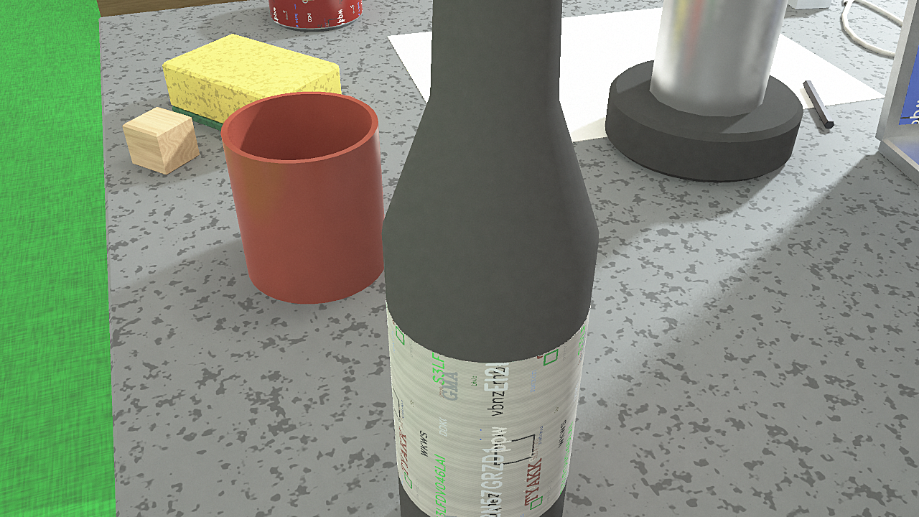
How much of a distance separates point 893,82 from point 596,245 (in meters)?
0.404

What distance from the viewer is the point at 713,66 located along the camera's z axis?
0.481m

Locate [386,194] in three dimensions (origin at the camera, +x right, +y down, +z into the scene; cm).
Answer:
(-4.5, -4.0, 49.2)

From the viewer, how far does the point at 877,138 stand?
534mm

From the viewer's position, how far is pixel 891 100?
51.7cm

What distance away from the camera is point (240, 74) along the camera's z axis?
1.774 feet

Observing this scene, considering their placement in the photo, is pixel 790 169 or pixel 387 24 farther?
pixel 387 24

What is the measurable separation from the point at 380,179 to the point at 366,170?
0.067 feet

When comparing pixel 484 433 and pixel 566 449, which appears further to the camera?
pixel 566 449

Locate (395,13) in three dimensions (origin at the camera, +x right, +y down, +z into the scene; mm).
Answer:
(-61, -233, 750)

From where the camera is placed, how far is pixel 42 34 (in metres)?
3.136

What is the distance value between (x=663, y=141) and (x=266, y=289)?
259 millimetres

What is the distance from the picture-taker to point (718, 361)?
1.227ft

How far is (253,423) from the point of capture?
34.2 cm

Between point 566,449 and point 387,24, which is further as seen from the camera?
point 387,24

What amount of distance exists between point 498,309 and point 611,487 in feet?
0.495

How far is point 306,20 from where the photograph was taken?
70.0cm
